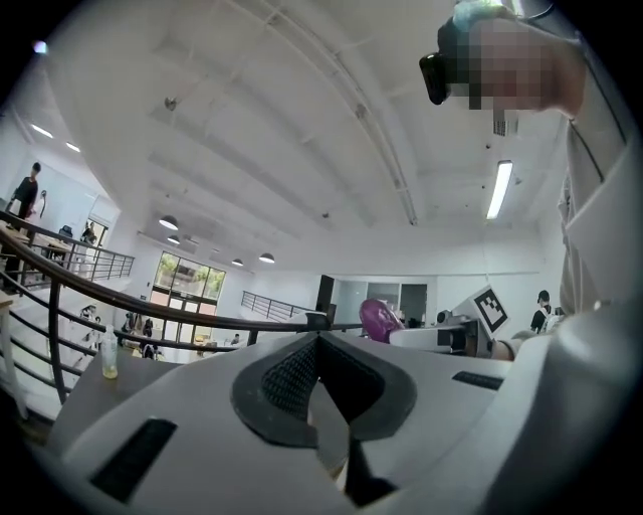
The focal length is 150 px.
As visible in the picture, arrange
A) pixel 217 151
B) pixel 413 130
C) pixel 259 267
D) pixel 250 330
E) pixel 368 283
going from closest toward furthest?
1. pixel 250 330
2. pixel 413 130
3. pixel 217 151
4. pixel 368 283
5. pixel 259 267

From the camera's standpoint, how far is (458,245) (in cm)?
236.3

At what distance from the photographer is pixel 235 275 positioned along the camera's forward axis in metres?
6.84

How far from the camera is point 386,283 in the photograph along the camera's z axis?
466.3cm

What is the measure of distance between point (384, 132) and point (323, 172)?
130.5 centimetres

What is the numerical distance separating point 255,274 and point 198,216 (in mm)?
3588

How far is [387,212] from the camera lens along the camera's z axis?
3.39 metres

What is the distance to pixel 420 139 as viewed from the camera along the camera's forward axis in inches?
59.73

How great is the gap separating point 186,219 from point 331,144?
601.2 cm

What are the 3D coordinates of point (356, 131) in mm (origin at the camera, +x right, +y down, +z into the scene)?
(562, -1783, 1787)

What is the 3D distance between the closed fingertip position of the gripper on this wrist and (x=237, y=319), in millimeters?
1121

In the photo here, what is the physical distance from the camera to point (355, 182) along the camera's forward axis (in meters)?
2.80

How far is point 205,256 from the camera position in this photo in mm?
6104

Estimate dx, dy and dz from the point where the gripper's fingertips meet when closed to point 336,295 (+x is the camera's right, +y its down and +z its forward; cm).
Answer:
(69.2, 144.2, 536.9)

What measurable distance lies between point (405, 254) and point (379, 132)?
2.49 metres

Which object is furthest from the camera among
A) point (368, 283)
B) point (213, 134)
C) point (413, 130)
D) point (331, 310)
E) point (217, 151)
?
point (368, 283)

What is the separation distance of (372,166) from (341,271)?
2.67 meters

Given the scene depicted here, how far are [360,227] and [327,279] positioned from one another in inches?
81.83

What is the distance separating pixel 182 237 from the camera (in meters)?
5.22

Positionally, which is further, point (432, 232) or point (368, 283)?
point (368, 283)

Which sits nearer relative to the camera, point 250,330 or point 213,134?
point 250,330

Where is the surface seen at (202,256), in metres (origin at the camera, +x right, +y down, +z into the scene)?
(-5.307, 0.095, 6.039)

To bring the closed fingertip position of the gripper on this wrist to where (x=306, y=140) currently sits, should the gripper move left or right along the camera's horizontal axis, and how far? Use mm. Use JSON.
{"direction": "left", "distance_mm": 175}

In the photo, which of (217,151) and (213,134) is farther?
(217,151)

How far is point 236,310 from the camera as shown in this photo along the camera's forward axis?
646.8 cm

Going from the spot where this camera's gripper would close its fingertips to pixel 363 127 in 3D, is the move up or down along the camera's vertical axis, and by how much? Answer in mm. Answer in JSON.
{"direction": "up", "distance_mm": 1624}

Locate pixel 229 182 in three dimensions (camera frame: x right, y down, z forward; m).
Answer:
(-2.264, -1.877, 3.385)
